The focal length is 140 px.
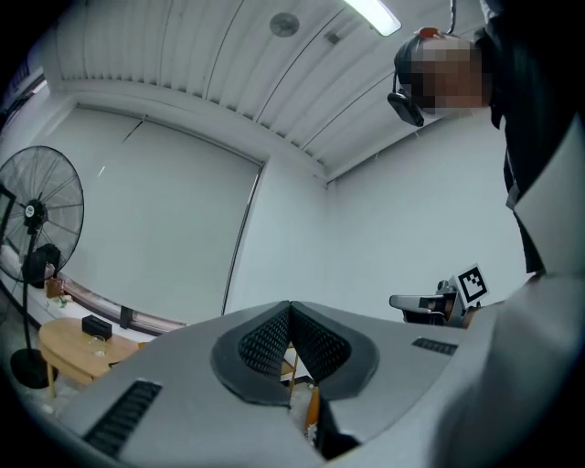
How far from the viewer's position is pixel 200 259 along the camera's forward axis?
1076 millimetres

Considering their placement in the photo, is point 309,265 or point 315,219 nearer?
point 309,265

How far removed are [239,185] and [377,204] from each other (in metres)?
1.507

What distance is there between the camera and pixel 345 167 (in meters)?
1.691

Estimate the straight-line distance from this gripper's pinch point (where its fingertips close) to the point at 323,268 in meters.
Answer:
1.599

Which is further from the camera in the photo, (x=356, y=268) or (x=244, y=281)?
(x=356, y=268)

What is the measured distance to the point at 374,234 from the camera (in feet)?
4.206

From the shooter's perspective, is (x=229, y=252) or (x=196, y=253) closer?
(x=196, y=253)

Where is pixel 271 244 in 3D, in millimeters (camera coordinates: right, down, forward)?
(-163, 101, 1327)

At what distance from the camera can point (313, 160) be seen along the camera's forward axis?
184.2 centimetres

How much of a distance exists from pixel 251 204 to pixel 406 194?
155.6cm

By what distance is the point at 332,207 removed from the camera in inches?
72.34

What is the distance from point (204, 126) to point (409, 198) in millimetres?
2247

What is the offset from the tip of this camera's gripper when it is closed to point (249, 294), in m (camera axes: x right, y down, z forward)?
(-0.348, 0.469, 1.001)

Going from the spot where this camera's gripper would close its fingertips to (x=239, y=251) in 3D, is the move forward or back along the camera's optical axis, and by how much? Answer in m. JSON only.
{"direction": "forward", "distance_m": 1.085}

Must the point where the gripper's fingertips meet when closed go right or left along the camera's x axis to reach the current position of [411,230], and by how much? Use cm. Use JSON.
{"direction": "right", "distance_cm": 107.0}

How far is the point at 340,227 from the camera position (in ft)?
5.445

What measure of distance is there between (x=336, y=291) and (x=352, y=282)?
0.210 m

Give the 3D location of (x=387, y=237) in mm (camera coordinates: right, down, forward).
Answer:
(940, 30, 1163)

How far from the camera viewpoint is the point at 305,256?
4.965 feet

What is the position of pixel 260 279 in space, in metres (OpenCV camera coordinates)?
(-0.249, 0.406, 1.198)

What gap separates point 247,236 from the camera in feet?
3.961

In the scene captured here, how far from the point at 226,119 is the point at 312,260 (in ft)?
6.176

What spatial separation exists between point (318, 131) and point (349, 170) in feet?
2.306

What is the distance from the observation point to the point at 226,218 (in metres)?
1.272
